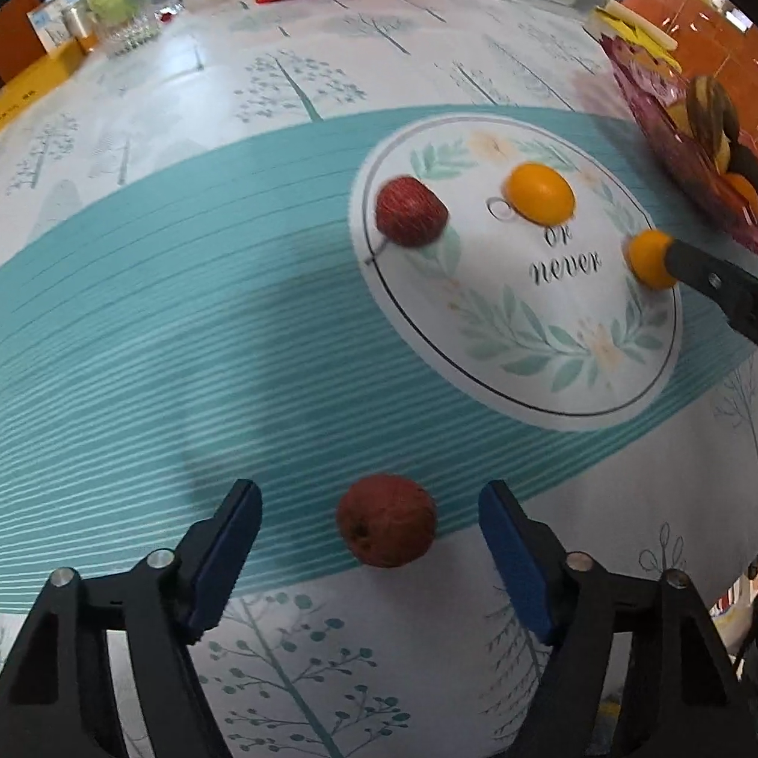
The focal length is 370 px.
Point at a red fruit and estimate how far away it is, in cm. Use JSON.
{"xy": [386, 520], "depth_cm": 10.5}
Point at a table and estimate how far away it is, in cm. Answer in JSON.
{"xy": [187, 121], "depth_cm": 18.0}
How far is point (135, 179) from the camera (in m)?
0.167
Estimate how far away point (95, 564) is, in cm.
12.2
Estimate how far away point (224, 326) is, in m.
0.147
